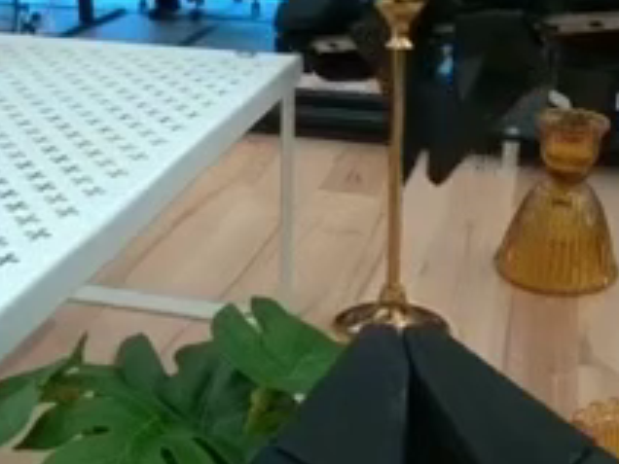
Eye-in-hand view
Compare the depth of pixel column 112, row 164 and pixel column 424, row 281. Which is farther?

Pixel column 424, row 281

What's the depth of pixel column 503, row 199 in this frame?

65.5 cm

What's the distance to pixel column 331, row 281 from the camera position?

54.2 cm

